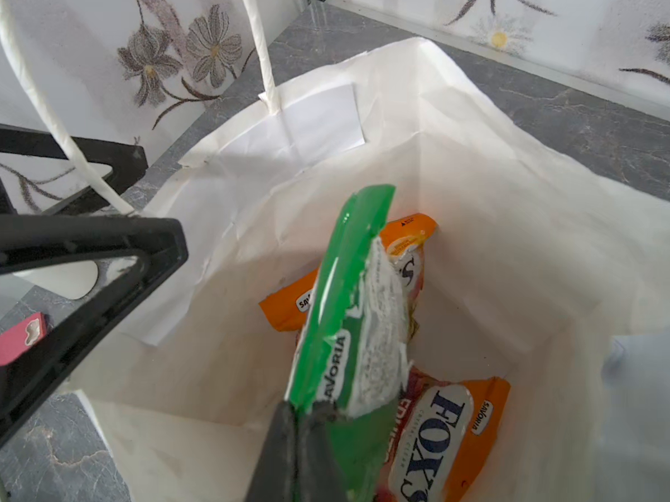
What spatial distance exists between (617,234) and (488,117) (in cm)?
5.9

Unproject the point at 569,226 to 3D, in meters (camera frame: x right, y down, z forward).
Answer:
(0.094, -0.011, 0.165)

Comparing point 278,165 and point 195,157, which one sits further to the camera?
point 278,165

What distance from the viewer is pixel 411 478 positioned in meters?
0.269

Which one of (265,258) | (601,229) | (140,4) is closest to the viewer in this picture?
(601,229)

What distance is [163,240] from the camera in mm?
117

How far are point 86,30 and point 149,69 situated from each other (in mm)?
93

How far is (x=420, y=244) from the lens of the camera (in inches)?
11.14

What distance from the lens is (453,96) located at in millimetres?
163

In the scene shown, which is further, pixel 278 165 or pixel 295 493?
pixel 278 165

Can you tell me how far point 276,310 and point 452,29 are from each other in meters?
0.478

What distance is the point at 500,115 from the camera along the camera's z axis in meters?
0.151

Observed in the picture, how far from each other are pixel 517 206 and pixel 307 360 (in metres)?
0.142

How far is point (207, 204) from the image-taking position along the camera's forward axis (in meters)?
0.176

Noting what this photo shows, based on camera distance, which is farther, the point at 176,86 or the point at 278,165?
the point at 176,86

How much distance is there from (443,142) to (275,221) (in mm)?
99

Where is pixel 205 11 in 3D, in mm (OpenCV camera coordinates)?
(-186, -322, 495)

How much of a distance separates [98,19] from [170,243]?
439 millimetres

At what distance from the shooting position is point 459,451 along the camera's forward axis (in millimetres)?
271

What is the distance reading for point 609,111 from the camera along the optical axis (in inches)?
16.96

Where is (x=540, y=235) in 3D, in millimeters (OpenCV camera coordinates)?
(95, -8, 188)

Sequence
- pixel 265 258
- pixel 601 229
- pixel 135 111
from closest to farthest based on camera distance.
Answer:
pixel 601 229, pixel 265 258, pixel 135 111

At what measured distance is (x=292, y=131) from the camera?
0.180 m
